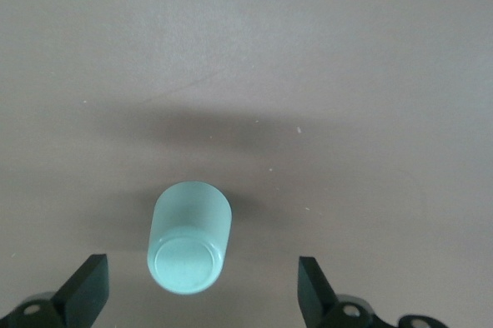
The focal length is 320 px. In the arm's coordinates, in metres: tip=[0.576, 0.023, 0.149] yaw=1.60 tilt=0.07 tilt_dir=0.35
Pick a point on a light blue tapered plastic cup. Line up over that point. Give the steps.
Light blue tapered plastic cup: pixel (191, 221)
Spot straight below the gripper: (211, 181)
Error right in the image ≈ -0.014 m
Error up in the image ≈ -0.011 m
Image right, in the arm's axes = (cos(yaw), sin(yaw)) = (cos(1.60), sin(1.60)) = (-0.029, 1.000)
Image up, in the arm's axes = (-sin(yaw), cos(yaw)) = (-1.000, -0.029)
Move = error right × image right + error up × image up = -0.014 × (-0.029, 1.000) + (-0.011) × (-1.000, -0.029) = (0.011, -0.014) m
Goal = tip + move = (0.576, 0.023) + (0.011, -0.014) = (0.587, 0.009) m
Length of the move = √(0.011² + (-0.014)²) = 0.018 m
Lined up to begin with (within 0.02 m)? 0.018 < 0.02, so yes
